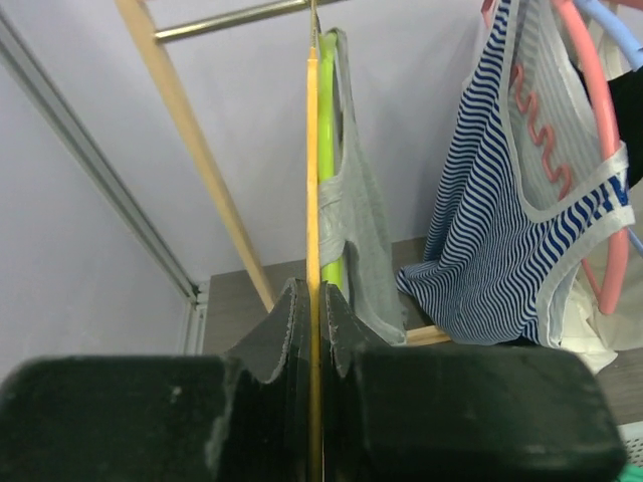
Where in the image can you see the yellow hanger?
(313, 180)

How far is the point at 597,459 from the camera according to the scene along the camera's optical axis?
1.15 inches

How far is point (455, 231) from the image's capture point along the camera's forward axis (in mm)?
548

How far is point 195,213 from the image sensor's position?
0.739 meters

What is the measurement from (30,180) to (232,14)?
1.264ft

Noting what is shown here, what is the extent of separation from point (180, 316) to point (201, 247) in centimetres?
15.9

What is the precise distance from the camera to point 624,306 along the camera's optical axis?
50.6 centimetres

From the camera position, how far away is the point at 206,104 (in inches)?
22.99

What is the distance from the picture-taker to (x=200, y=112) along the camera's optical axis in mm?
592

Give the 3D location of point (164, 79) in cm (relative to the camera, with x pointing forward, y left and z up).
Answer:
(29.8, 12.0, 12.4)

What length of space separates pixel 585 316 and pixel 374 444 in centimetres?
67.3

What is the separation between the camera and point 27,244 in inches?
18.66

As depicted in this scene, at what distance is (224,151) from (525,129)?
0.443 m

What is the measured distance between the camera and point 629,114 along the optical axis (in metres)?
0.260

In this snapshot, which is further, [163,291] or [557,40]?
[163,291]

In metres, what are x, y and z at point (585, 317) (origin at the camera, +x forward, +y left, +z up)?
(0.576, -0.388, -0.110)

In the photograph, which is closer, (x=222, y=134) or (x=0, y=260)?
(x=0, y=260)

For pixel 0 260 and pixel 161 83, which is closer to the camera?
pixel 161 83
